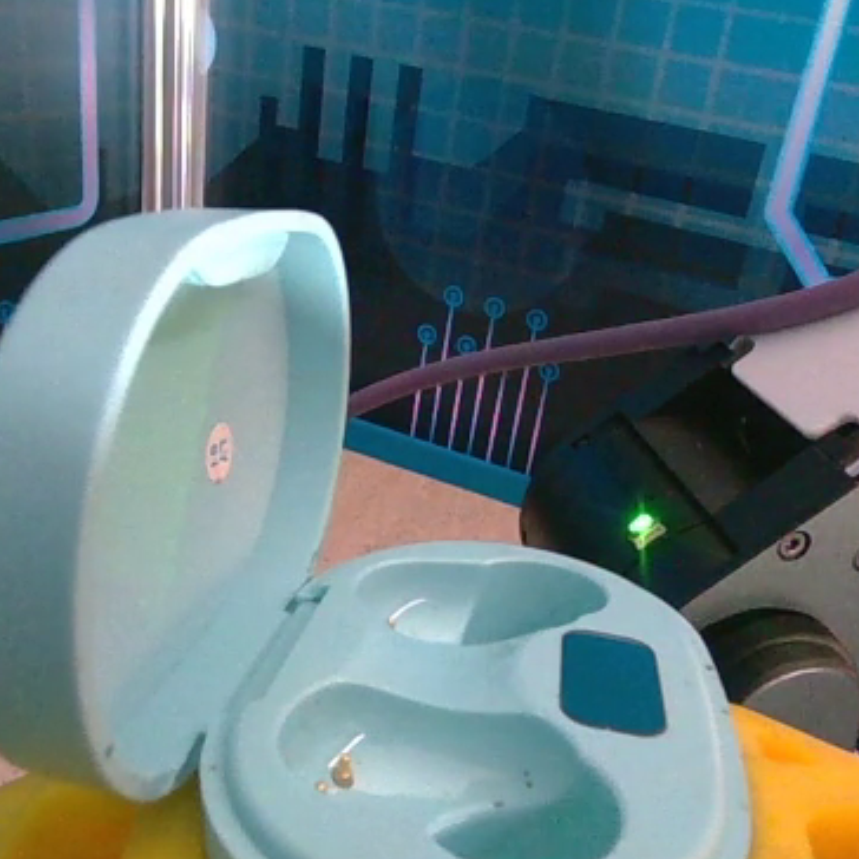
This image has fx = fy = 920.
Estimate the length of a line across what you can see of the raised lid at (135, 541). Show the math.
True size: about 3.7 cm
Edge pixels: (93, 782), (194, 210)
Size in pixels = sqrt((194 - 93)^2 + (782 - 210)^2) = 581 px
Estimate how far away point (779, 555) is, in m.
0.16
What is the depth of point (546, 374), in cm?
74.7
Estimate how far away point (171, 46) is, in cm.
74.5
